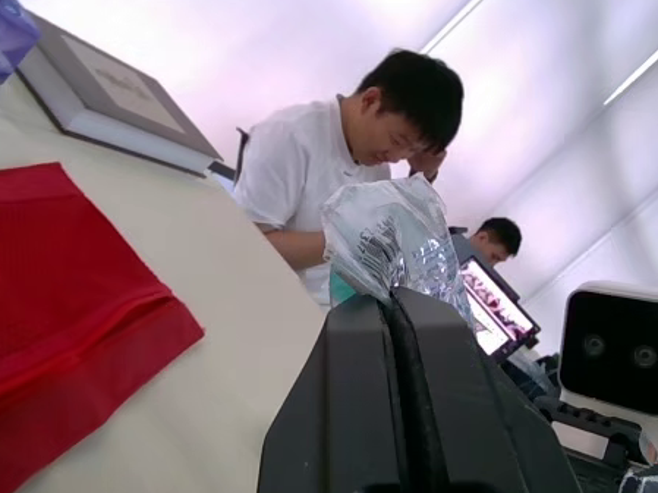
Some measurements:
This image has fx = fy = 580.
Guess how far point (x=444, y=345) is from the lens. 7.3 centimeters
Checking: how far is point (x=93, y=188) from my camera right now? 49.6 centimeters
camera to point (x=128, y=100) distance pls 64.6 centimeters
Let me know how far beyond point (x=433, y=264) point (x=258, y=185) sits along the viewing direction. 93.5 centimeters
